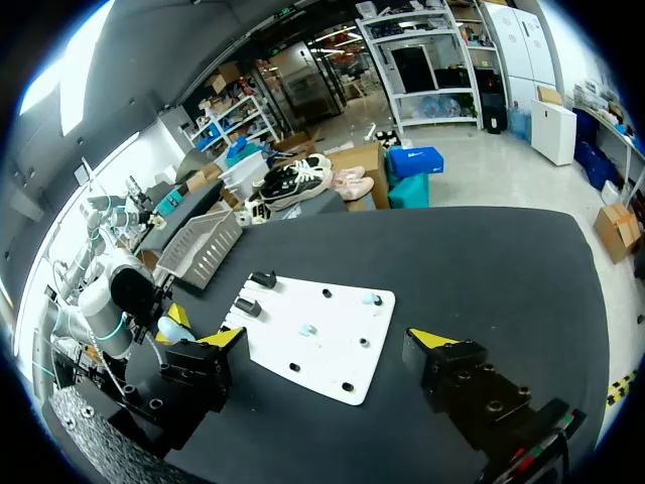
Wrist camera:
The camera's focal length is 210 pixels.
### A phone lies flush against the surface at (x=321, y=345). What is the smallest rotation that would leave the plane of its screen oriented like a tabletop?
roughly 0°

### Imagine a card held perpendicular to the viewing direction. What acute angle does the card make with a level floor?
roughly 51°

